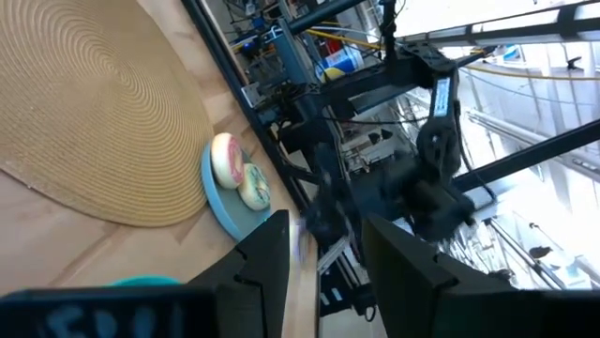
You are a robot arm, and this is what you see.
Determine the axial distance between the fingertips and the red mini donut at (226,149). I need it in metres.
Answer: 0.284 m
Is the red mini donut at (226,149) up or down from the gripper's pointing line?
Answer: down
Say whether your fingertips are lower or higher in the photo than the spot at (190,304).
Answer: higher
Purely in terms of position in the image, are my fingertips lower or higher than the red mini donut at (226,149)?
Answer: lower
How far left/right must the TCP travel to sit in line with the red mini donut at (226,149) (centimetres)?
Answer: 11.0 cm to the left
